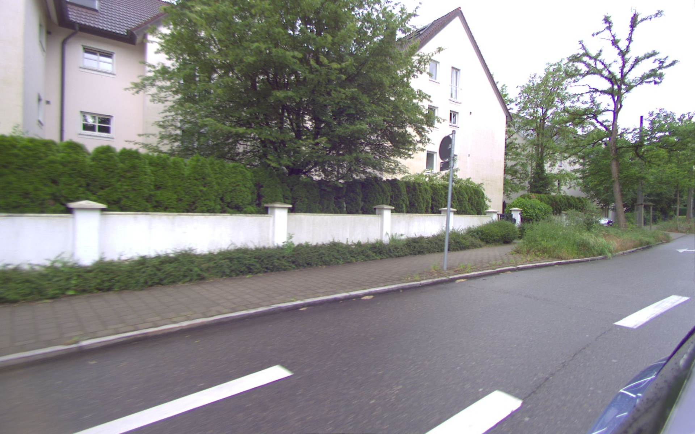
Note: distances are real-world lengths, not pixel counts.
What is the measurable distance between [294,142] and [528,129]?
101 feet

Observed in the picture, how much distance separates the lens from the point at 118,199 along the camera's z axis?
23.7 feet

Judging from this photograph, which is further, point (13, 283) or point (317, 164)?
point (317, 164)

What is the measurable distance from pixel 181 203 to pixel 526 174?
106ft

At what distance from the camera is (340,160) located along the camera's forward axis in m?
9.34

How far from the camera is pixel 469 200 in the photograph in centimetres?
1592

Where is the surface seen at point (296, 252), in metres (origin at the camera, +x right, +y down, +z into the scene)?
(-1.08, 0.91, 8.40)

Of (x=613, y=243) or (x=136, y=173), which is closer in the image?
(x=136, y=173)

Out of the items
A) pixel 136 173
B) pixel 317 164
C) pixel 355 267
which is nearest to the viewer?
pixel 136 173

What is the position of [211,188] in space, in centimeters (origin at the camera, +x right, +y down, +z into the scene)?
(-293, -52, 806)

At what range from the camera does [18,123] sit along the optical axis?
33.5 ft

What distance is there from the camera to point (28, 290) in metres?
5.12

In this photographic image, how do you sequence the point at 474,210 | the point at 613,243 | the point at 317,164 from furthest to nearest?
the point at 474,210, the point at 613,243, the point at 317,164

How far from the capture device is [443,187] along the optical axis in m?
15.0

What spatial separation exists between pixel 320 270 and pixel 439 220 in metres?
7.07

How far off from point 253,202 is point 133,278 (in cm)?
356

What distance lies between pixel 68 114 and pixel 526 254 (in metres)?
18.2

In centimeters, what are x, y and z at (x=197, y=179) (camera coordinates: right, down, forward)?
(-319, -70, 790)

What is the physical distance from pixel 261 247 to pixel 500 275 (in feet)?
18.4

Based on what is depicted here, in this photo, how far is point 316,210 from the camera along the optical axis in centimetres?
1013

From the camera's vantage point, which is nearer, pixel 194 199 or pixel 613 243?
pixel 194 199

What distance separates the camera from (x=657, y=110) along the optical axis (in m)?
17.3

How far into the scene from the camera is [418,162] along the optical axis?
21.0m
